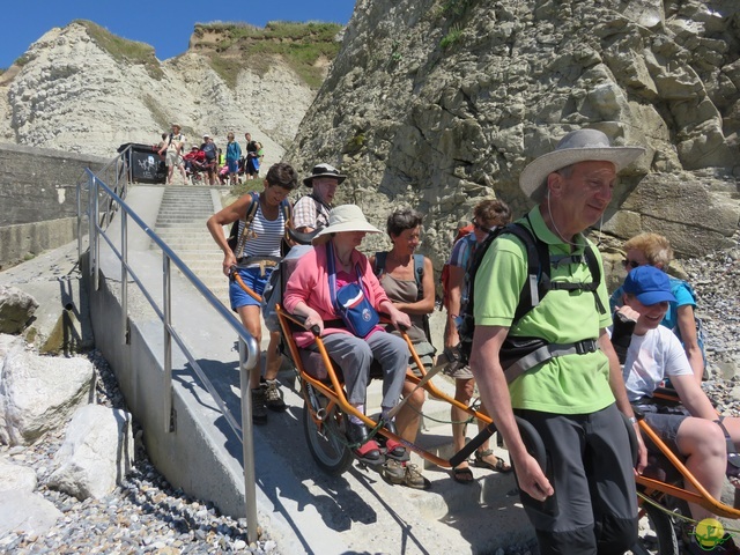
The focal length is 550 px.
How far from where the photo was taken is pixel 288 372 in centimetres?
471

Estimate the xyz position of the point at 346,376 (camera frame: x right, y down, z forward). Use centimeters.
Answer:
(-13, 54, 300)

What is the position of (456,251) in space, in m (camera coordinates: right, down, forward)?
(0.64, -0.19, 4.04)

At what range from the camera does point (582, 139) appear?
6.75ft

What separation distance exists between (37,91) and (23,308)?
29.8 meters

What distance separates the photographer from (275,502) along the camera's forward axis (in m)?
2.88

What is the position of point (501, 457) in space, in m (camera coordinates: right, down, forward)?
(0.97, 1.33, 4.04)

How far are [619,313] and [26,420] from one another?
4.62 meters

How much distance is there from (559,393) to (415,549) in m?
1.33

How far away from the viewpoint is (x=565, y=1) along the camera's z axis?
8.88m

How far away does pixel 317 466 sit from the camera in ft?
11.0

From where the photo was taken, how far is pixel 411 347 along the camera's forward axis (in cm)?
338

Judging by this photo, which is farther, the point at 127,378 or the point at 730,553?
the point at 127,378

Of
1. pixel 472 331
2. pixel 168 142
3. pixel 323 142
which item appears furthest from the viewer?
pixel 168 142

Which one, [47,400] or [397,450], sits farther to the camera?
[47,400]

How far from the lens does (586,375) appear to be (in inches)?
78.7

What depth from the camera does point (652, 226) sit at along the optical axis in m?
7.87

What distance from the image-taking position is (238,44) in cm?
4094

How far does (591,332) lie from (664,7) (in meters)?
8.78

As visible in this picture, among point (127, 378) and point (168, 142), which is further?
point (168, 142)

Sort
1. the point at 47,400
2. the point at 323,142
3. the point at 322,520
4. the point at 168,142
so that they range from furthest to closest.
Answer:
the point at 168,142 → the point at 323,142 → the point at 47,400 → the point at 322,520

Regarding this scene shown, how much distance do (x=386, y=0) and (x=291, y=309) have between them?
11.9 metres

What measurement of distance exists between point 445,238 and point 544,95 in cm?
271
